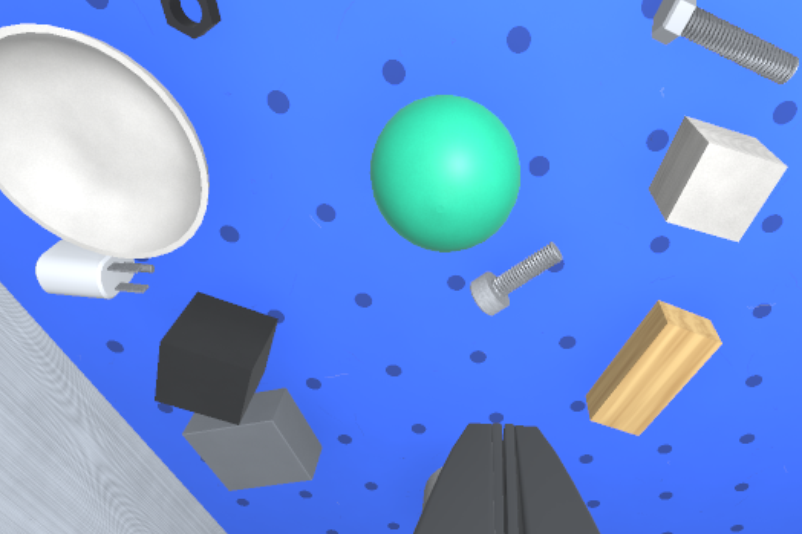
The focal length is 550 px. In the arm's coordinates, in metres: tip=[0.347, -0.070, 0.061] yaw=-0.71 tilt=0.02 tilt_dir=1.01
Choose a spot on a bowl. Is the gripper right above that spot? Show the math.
Bowl: at (89, 143)
Going straight down, the gripper lands at: (497, 211)
Offset right in the image ≈ -0.201 m
Offset up in the image ≈ 0.000 m
Image right, in the arm's axes = (cos(yaw), sin(yaw)) = (cos(-0.71), sin(-0.71)) = (0.758, -0.652)
Image up, in the arm's axes = (-sin(yaw), cos(yaw)) = (0.652, 0.758)
Move = offset right · image right + offset up · image up = -0.201 · (0.758, -0.652) + 0.000 · (0.652, 0.758) = (-0.152, 0.131) m
Goal = tip + move = (0.347, -0.070) + (-0.152, 0.131) = (0.195, 0.061) m
Length of the move = √((-0.152)² + 0.131²) = 0.201 m
Lined up (within 0.02 m)? 0.201 ≥ 0.02, so no
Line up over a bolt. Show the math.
Bolt: at (498, 286)
Going straight down, the gripper lands at: (497, 211)
Offset right in the image ≈ 0.005 m
Offset up in the image ≈ -0.063 m
Image right, in the arm's axes = (cos(yaw), sin(yaw)) = (cos(-0.71), sin(-0.71)) = (0.758, -0.652)
Image up, in the arm's axes = (-sin(yaw), cos(yaw)) = (0.652, 0.758)
Move = offset right · image right + offset up · image up = 0.005 · (0.758, -0.652) + (-0.063) · (0.652, 0.758) = (-0.037, -0.051) m
Goal = tip + move = (0.347, -0.070) + (-0.037, -0.051) = (0.310, -0.121) m
Length of the move = √((-0.037)² + (-0.051)²) = 0.063 m
Lined up before moving (within 0.02 m)? 0.063 ≥ 0.02, so no
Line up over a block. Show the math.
Block: at (651, 367)
Going straight down, the gripper lands at: (497, 211)
Offset right in the image ≈ 0.100 m
Offset up in the image ≈ -0.109 m
Image right, in the arm's axes = (cos(yaw), sin(yaw)) = (cos(-0.71), sin(-0.71)) = (0.758, -0.652)
Image up, in the arm's axes = (-sin(yaw), cos(yaw)) = (0.652, 0.758)
Move = offset right · image right + offset up · image up = 0.100 · (0.758, -0.652) + (-0.109) · (0.652, 0.758) = (0.005, -0.148) m
Goal = tip + move = (0.347, -0.070) + (0.005, -0.148) = (0.352, -0.218) m
Length of the move = √(0.005² + (-0.148)²) = 0.148 m
Lined up before moving (within 0.02 m)? 0.148 ≥ 0.02, so no
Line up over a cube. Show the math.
Cube: at (713, 179)
Going straight down, the gripper lands at: (497, 211)
Offset right in the image ≈ 0.093 m
Offset up in the image ≈ 0.011 m
Image right, in the arm's axes = (cos(yaw), sin(yaw)) = (cos(-0.71), sin(-0.71)) = (0.758, -0.652)
Image up, in the arm's axes = (-sin(yaw), cos(yaw)) = (0.652, 0.758)
Move = offset right · image right + offset up · image up = 0.093 · (0.758, -0.652) + 0.011 · (0.652, 0.758) = (0.078, -0.052) m
Goal = tip + move = (0.347, -0.070) + (0.078, -0.052) = (0.425, -0.122) m
Length of the move = √(0.078² + (-0.052)²) = 0.094 m
Lined up before moving (within 0.02 m)? 0.094 ≥ 0.02, so no
